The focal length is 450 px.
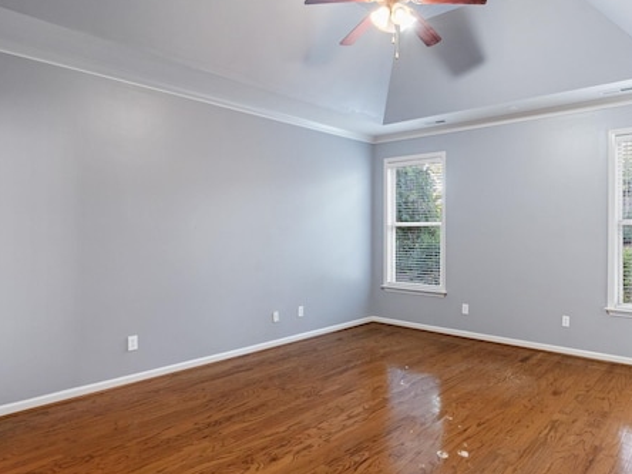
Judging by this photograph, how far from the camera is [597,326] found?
4.36 meters

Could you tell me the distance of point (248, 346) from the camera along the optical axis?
478 cm

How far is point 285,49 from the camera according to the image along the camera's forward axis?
3857 mm

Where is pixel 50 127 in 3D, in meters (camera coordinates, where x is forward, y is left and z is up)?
(3.45, 2.00, 0.83)

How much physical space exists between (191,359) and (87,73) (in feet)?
8.68

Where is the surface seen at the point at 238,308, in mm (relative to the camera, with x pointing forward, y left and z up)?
(4688, 803, -742)

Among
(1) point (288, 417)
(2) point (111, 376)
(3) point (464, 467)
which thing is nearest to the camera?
(3) point (464, 467)

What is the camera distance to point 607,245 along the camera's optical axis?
169 inches

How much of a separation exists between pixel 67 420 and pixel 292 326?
8.36 ft

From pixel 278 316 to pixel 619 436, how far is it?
332 centimetres

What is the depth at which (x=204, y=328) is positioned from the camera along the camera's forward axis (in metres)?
4.40

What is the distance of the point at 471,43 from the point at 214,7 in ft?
7.56

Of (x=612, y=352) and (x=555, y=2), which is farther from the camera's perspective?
(x=612, y=352)

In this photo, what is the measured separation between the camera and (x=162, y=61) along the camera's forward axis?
3.56m

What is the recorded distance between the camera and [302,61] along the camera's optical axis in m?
4.05

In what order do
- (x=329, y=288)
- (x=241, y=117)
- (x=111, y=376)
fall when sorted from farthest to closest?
(x=329, y=288) → (x=241, y=117) → (x=111, y=376)

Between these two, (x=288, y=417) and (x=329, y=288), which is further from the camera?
(x=329, y=288)

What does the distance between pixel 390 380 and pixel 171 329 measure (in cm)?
204

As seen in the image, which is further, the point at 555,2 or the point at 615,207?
the point at 615,207

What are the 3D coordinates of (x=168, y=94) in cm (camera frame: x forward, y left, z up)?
(414, 134, 130)

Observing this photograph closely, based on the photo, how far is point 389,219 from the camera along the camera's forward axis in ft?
20.2

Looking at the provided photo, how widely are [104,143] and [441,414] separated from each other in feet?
11.1

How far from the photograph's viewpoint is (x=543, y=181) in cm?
474
